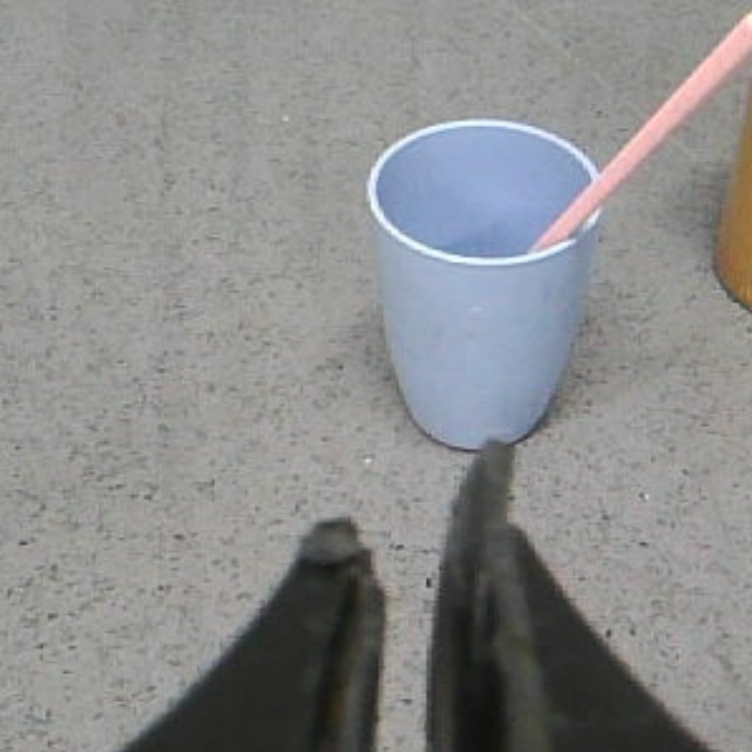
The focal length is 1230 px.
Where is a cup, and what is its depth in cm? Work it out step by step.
Position in the image: (480, 314)
Endpoints: (381, 288), (587, 278)
Apparent size = sqrt((587 - 381)**2 + (288 - 278)**2) = 206 px
Actual size ~ 6.9 cm
Depth = focal length * actual size / apparent size = 1230 * 6.9 / 206 = 41.2 cm
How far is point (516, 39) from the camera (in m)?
0.683
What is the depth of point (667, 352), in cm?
50.3
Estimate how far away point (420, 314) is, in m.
0.409
